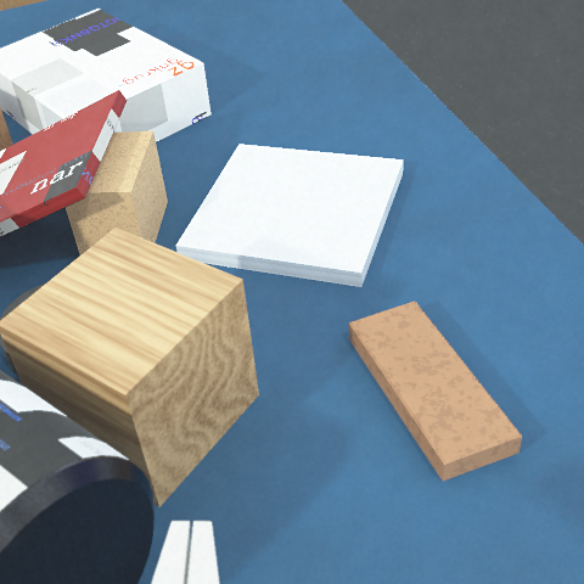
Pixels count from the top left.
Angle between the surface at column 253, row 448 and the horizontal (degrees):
0 degrees
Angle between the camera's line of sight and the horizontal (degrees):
42 degrees
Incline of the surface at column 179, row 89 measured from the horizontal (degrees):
90 degrees
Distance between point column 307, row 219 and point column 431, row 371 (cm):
10.3 cm
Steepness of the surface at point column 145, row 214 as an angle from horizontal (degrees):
90 degrees
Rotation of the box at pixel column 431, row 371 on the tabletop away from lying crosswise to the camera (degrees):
68 degrees
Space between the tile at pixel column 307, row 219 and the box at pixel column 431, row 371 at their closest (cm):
2.6 cm
